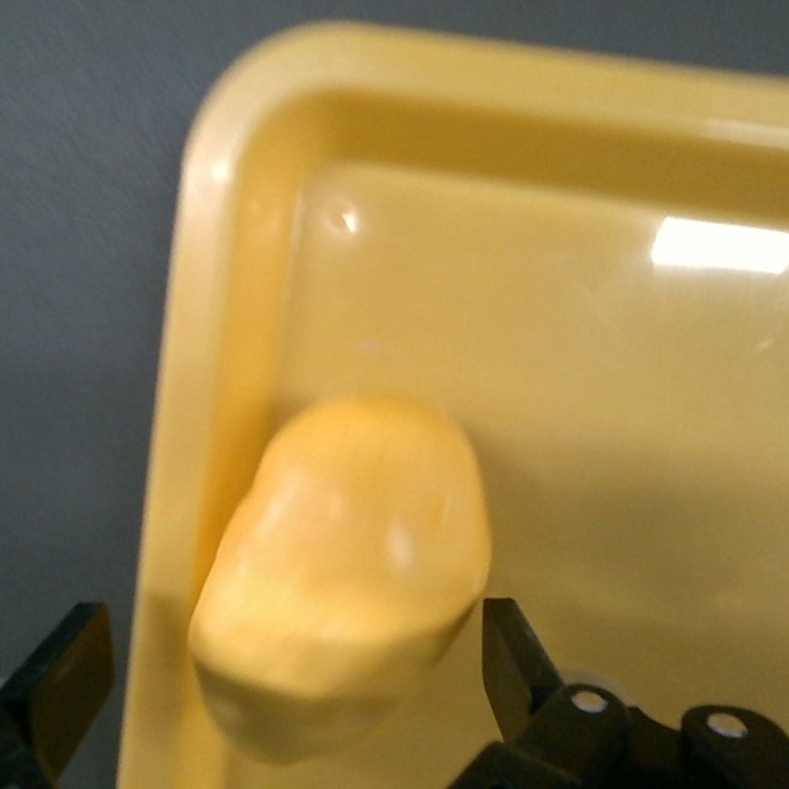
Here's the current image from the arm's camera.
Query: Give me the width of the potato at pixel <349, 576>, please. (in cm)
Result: ~6.0 cm.
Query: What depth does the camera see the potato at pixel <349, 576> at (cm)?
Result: ~14.1 cm.
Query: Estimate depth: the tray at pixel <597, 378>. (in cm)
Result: ~18.3 cm.
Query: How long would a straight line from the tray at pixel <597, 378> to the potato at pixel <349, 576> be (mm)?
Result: ~95 mm.
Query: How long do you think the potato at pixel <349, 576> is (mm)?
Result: ~95 mm.
